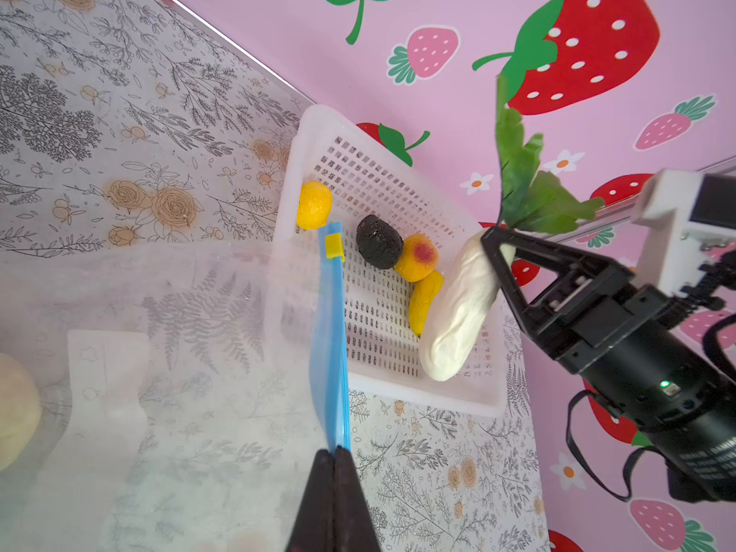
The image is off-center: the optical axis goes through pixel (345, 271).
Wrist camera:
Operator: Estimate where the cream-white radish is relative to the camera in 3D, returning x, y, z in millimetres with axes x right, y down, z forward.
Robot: (100, 17, 254)
